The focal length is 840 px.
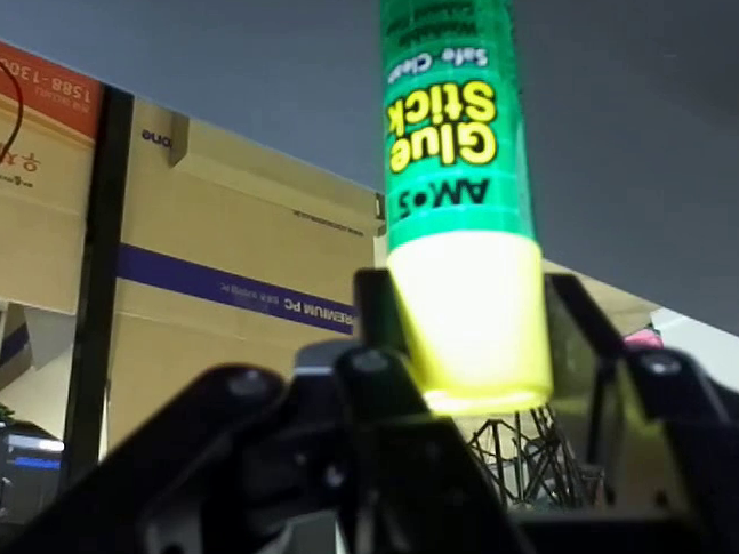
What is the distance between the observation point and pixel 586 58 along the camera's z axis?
266mm

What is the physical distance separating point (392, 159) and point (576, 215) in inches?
8.28

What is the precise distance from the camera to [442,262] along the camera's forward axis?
0.156 m

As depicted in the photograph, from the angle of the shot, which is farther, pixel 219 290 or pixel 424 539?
pixel 219 290

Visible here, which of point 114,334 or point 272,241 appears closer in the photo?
point 114,334

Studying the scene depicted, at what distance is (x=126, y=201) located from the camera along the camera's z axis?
52.23 inches

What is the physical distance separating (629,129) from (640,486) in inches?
8.40

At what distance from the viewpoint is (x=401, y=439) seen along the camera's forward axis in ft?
0.334

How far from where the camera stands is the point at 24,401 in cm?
159.6

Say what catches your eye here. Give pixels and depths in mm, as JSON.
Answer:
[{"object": "glue stick", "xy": [451, 82], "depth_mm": 166}]

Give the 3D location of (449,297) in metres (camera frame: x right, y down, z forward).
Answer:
(0.014, 0.004, 0.154)

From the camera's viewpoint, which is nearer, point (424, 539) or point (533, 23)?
point (424, 539)

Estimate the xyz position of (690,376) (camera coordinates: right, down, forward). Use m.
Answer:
(0.048, 0.015, 0.129)

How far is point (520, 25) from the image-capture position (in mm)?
250

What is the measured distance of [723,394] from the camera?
0.443 ft

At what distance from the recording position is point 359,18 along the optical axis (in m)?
0.243

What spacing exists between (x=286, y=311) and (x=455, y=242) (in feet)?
4.346
